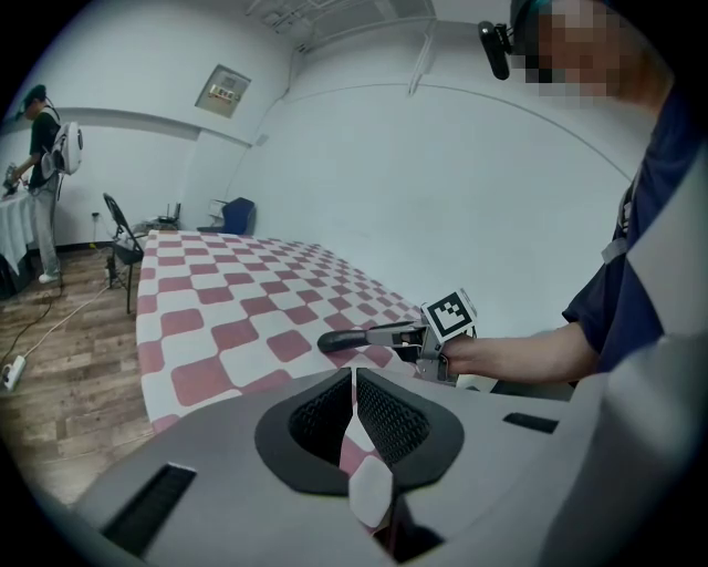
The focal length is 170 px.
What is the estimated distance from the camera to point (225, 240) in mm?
609

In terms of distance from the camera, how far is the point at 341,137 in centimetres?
101.5

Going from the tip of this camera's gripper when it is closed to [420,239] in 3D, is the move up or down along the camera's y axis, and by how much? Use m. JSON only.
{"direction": "up", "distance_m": 0.292}

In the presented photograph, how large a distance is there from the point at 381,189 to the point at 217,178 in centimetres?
200.0

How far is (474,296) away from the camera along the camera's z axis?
0.732 metres

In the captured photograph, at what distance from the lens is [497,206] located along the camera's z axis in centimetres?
61.8

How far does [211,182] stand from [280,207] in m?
1.097

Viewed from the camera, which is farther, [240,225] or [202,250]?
[240,225]

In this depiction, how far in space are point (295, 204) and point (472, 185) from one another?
1.289 metres

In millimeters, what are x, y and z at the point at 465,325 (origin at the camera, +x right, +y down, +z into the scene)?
(162, 59, 211)

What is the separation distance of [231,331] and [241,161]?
92.95 inches

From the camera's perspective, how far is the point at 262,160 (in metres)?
1.543

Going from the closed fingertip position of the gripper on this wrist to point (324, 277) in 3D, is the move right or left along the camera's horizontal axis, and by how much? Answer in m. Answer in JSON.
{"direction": "left", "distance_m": 0.132}

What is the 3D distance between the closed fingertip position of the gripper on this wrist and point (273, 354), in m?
0.249

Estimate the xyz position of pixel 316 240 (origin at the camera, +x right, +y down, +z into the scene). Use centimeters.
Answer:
(-27.6, -33.1, 123.3)

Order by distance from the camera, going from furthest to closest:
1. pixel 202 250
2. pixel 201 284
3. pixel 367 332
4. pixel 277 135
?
pixel 277 135, pixel 202 250, pixel 201 284, pixel 367 332

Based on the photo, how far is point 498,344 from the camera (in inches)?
7.99

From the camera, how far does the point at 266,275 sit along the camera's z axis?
525 millimetres

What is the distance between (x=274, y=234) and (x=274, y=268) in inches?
44.24

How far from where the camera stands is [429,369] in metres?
0.256

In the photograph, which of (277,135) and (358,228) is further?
(277,135)

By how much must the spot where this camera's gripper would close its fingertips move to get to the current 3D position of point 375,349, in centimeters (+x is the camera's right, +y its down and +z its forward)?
(5.2, 12.2, 31.9)

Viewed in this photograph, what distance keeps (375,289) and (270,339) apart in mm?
621

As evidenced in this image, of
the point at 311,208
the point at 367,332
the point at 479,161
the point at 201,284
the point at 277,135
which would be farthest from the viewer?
the point at 277,135

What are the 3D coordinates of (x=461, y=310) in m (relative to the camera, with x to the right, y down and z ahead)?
(0.159, 0.039, 0.217)

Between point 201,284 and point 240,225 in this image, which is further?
point 240,225

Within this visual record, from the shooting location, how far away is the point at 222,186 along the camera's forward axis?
157.6 centimetres
